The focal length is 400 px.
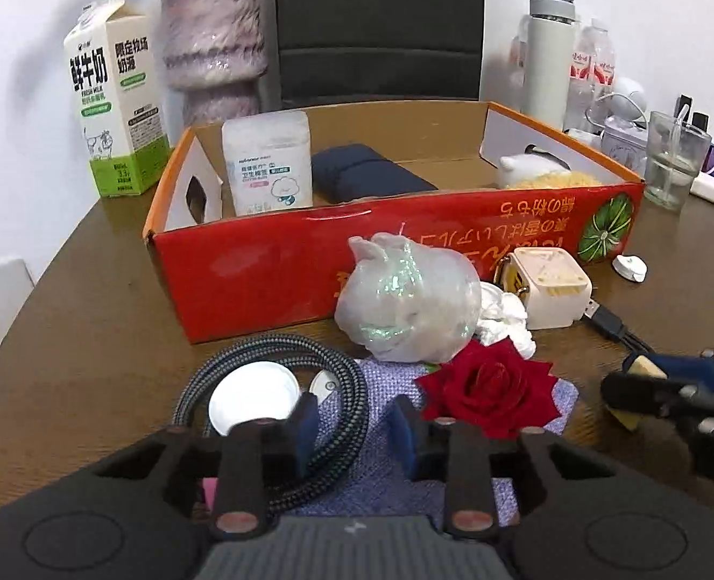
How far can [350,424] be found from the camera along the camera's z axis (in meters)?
0.144

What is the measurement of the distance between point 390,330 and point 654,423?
0.491 feet

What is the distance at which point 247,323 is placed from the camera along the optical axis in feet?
0.673

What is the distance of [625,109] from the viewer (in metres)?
0.530

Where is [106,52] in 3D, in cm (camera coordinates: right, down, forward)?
(-23.9, -23.1, 28.0)

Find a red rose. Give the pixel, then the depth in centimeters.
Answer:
(490, 387), 14.8 centimeters

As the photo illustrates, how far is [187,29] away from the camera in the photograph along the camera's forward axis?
352 millimetres

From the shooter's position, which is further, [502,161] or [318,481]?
[502,161]

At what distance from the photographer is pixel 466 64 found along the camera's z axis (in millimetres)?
433

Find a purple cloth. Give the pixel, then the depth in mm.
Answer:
[377,479], 139 mm

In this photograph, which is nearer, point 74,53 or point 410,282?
point 410,282

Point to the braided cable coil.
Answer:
(350, 400)

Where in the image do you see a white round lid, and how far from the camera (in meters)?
(254, 395), 0.159 meters

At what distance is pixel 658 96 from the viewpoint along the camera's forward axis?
0.578 metres

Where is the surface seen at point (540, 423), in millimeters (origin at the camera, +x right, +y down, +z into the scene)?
(74, 53, 143)

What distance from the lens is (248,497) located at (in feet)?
0.213

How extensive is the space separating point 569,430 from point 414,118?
0.336 meters

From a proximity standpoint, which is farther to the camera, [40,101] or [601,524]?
[40,101]

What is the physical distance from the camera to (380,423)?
0.515ft

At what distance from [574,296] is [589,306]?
0.079 ft

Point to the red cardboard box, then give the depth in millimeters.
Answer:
(264, 274), 189 millimeters

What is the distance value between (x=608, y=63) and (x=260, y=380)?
0.703m
